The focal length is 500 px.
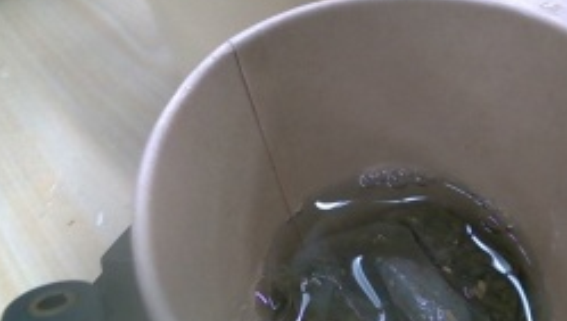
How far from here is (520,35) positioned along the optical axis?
3.39 inches

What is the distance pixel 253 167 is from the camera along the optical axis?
0.109 m

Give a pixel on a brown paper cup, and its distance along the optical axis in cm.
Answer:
(411, 121), 12.2 cm

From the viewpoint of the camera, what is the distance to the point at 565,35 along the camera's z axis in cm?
8.0

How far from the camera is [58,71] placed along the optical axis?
24.9cm

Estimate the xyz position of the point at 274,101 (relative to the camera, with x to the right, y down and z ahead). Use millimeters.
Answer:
(-2, -12, 103)

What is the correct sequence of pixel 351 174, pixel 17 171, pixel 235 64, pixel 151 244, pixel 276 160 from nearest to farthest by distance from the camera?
1. pixel 151 244
2. pixel 235 64
3. pixel 276 160
4. pixel 351 174
5. pixel 17 171

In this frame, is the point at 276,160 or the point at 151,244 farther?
the point at 276,160

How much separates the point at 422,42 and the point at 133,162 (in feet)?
0.468

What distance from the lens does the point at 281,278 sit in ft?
0.430

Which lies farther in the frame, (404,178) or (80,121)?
(80,121)

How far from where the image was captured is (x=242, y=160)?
102mm

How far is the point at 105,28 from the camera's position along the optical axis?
26.6 centimetres

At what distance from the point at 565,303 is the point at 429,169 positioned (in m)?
0.053

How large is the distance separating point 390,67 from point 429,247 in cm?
5.5

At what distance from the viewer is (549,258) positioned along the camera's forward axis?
0.339 ft

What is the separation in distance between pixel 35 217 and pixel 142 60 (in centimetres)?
8.9

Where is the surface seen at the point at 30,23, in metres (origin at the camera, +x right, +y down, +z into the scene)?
(-0.130, -0.071, 0.276)
